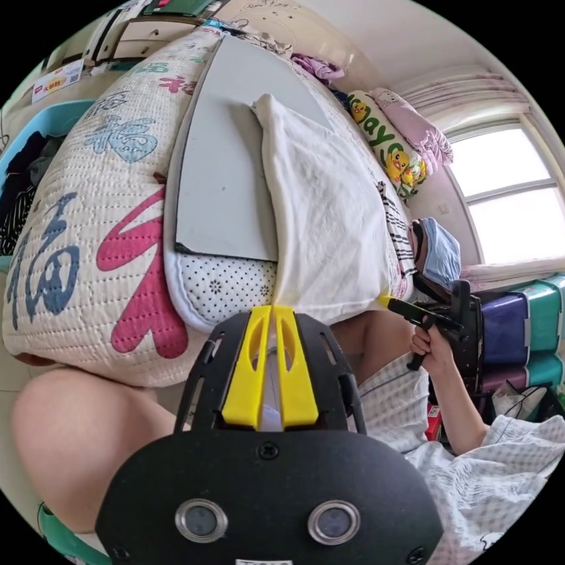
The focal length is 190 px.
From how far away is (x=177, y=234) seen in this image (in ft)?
0.40

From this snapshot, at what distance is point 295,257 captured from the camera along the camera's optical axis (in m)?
0.19

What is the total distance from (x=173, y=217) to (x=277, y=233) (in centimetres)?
9.7

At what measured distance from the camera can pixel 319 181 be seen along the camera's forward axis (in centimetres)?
22.6

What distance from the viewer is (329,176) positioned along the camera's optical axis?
0.814ft

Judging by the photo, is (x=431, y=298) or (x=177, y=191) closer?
(x=177, y=191)

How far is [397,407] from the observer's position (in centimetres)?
30.7

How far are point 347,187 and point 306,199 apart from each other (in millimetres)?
129

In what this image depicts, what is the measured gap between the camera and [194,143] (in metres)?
0.15

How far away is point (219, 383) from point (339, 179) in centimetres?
31.2

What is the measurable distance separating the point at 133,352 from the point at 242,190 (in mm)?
170

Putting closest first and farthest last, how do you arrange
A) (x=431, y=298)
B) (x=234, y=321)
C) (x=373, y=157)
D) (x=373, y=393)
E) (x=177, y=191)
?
(x=234, y=321) < (x=177, y=191) < (x=373, y=393) < (x=431, y=298) < (x=373, y=157)

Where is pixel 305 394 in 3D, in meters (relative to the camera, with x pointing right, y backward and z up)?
(0.009, -0.064, -0.043)

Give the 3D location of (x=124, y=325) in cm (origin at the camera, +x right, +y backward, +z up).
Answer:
(-10.6, -9.5, -2.6)

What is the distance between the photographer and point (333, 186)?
0.811 ft

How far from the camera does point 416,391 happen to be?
0.31 metres

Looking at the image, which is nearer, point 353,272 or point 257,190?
point 257,190

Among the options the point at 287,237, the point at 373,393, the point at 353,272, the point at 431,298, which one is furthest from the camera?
the point at 431,298

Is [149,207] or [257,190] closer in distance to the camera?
[149,207]

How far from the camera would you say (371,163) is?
817 mm

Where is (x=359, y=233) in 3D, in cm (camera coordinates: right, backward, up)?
(12.0, -27.8, 7.8)

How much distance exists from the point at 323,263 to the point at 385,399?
35.5cm

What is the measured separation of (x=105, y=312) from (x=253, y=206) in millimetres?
155
